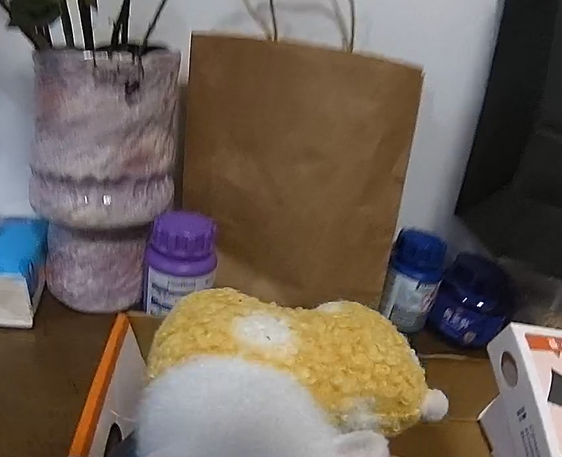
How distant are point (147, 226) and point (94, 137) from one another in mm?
104

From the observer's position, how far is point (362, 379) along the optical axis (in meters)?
0.139

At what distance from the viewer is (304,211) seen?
0.429m

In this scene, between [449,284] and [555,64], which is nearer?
[555,64]

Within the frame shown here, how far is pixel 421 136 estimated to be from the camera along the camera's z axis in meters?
0.486

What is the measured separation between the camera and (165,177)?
41.5cm

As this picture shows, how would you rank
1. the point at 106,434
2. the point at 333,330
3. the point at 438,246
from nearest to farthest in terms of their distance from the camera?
the point at 333,330
the point at 106,434
the point at 438,246

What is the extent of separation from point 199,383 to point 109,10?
42.0 centimetres

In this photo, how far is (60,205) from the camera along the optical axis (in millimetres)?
369

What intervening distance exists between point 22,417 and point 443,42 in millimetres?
493

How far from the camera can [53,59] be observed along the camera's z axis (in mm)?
328

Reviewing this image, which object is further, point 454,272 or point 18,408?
point 454,272

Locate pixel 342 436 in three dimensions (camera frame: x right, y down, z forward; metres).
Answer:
(0.015, 0.048, 0.108)

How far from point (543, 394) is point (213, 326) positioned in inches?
5.15

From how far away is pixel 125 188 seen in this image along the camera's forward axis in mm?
380

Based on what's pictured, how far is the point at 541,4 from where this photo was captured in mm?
357

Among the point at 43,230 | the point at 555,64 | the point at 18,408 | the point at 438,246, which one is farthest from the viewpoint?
the point at 438,246

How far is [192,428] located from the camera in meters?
0.103

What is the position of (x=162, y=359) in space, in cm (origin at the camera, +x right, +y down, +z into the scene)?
(-3.3, 3.6, 13.1)

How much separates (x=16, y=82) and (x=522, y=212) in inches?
19.89

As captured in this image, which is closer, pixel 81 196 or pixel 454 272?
pixel 81 196

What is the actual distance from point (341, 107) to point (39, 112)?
0.244 m

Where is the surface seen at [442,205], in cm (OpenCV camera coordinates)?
(17.5, -3.0, 51.4)
